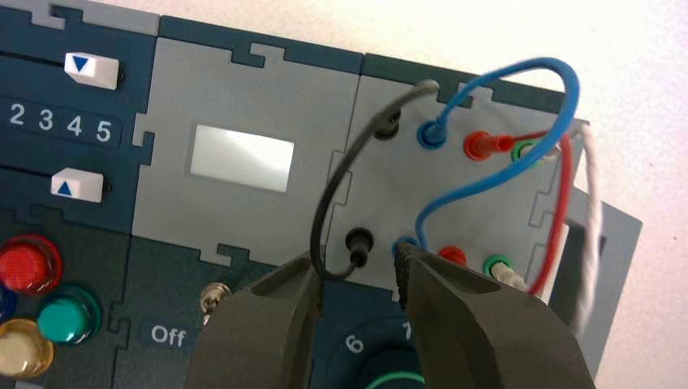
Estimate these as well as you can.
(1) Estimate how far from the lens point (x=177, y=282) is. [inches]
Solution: Point (x=177, y=282) appears at a camera distance of 6.9in.
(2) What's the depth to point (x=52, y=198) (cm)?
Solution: The camera is separated from point (x=52, y=198) by 17.4cm.
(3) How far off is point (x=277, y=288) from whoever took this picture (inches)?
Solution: Point (x=277, y=288) is at a depth of 3.6in.
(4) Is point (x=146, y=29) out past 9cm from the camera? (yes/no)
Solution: yes
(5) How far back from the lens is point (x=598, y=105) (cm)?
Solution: The camera sees point (x=598, y=105) at a depth of 16.0cm.
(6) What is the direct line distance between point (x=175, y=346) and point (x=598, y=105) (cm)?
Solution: A straight line from point (x=175, y=346) to point (x=598, y=105) would be 24.1cm long.
